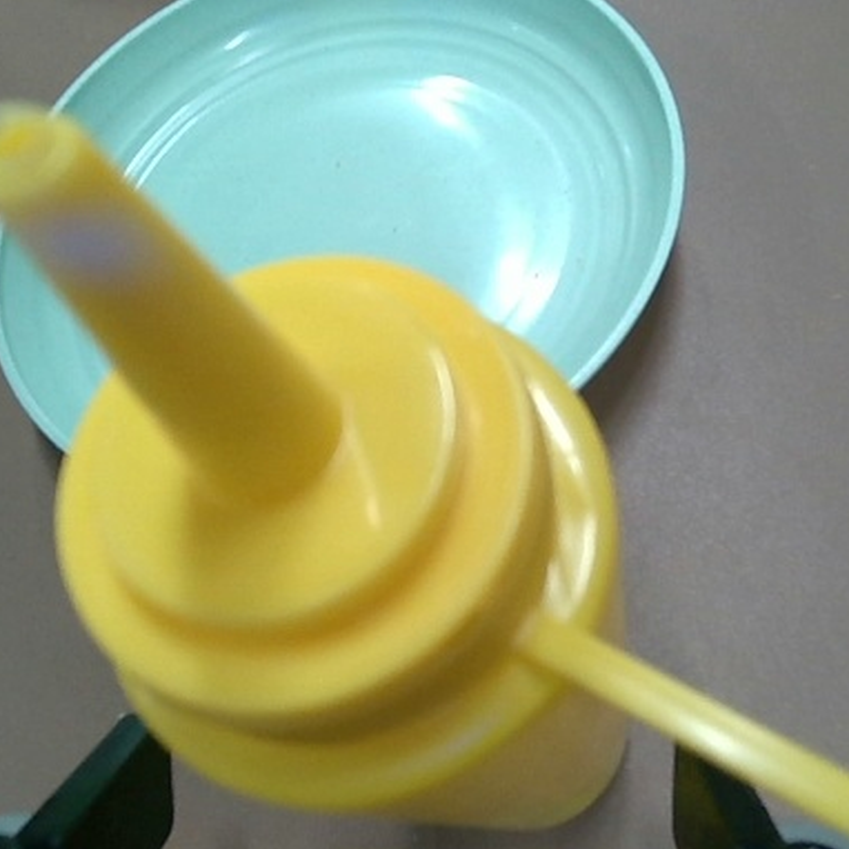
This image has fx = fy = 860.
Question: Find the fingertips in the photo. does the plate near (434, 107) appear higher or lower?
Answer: higher

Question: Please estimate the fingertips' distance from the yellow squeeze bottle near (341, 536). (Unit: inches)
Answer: 4.6 in

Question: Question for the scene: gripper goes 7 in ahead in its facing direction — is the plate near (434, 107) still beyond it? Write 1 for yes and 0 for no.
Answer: 0

